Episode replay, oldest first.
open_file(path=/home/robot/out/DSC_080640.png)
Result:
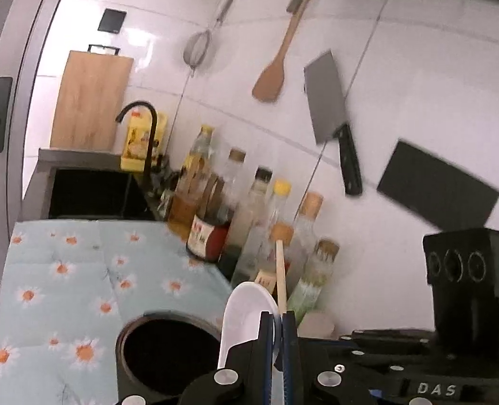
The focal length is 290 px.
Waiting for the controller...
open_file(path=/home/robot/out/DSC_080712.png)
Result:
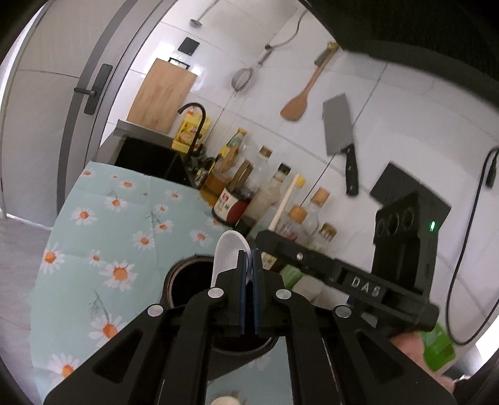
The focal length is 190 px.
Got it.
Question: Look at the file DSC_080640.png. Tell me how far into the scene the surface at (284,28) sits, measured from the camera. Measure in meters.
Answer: 0.646

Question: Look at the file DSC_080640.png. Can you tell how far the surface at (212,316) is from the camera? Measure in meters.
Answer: 0.496

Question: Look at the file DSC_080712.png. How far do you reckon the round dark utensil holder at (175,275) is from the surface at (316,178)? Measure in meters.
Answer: 0.423

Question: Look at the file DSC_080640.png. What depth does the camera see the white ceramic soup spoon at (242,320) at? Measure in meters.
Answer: 0.142

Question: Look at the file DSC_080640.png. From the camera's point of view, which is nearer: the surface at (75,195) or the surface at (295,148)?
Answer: surface at (295,148)

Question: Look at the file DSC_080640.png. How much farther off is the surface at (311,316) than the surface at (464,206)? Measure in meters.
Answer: 0.128

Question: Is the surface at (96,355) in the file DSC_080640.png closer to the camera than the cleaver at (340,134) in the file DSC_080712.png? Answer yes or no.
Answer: yes

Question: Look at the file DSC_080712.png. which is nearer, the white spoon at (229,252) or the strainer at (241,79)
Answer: white spoon

